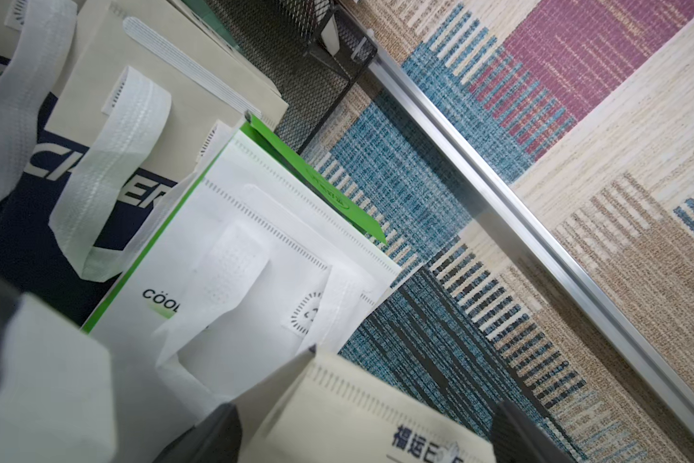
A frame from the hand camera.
in the cam frame, jaws up or down toward the white strip @ (137, 29)
(A) down
(B) up
(B)
Need the left-right offset of the white strip @ (137, 29) wrt the fingertips.
(A) 0.126 m to the left
(B) 0.126 m to the right
(A)
Would a 0.3 m advance of the TCP along its approach vector fall short of the white strip @ (137, 29)?
(A) Yes
(B) No
(B)
Using the camera on my hand, how far up or down is the white handle @ (45, 26) from where I point?
(A) 0.109 m up
(B) 0.109 m down
(A)
Sideways and up-down adjustment to point the claw at the bag @ (92, 193)?
(A) 0.160 m to the left, then 0.029 m down
(B) 0.160 m to the left, then 0.029 m up
(C) 0.160 m to the right, then 0.029 m down
(D) 0.160 m to the right, then 0.029 m up
(B)
How far in front of the end effector tip, along its axis, is the white handle @ (45, 26)?
(A) 0.089 m
(B) 0.052 m
(C) 0.150 m
(D) 0.256 m
(C)
Please tell me the depth of the bag @ (92, 193) as seen from the camera.
(A) 0.186 m
(B) 0.282 m
(C) 0.427 m
(D) 0.646 m
(A)
